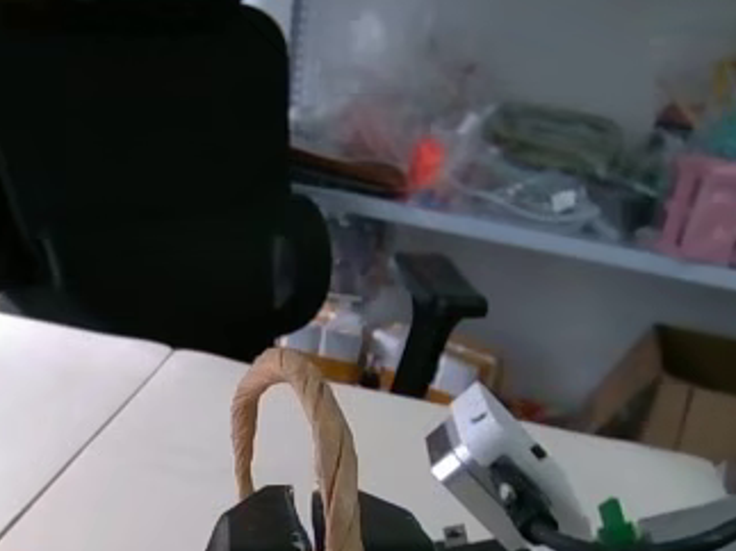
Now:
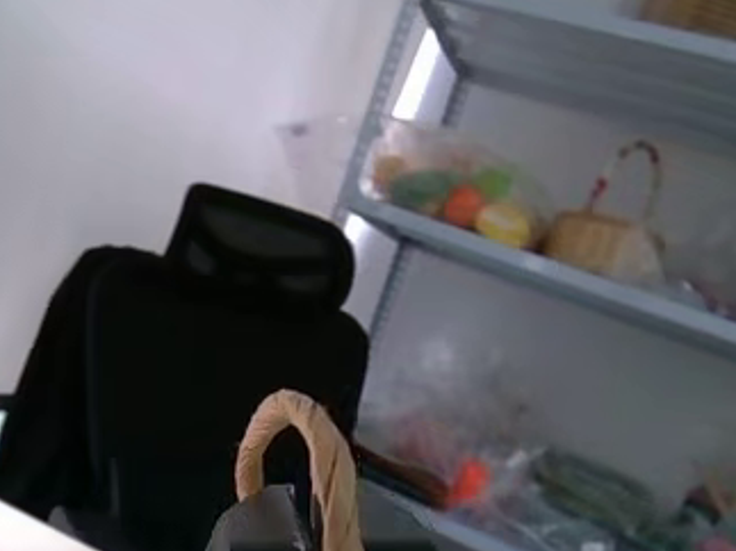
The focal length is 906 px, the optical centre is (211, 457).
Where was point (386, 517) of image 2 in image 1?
on the gripper
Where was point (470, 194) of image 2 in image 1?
out of view
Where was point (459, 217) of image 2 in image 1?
out of view
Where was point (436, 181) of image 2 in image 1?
out of view
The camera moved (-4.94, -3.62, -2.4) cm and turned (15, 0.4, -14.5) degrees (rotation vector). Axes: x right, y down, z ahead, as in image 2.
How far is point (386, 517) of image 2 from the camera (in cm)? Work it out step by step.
Match in image 1: it moves with the camera, so can't triangulate
Depth by eye ≈ 7.7 cm
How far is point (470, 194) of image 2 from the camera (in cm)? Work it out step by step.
Match in image 1: out of view, so can't triangulate
Depth by eye ≈ 154.0 cm
